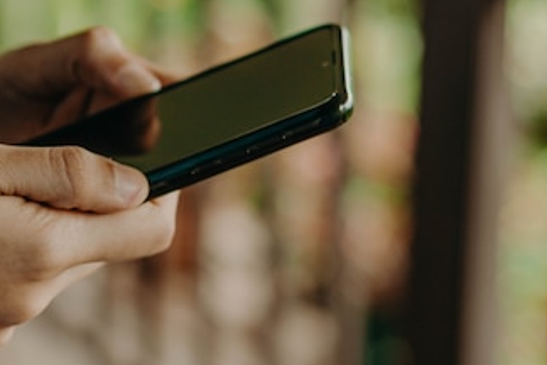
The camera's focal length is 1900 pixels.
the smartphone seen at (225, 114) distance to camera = 66 cm
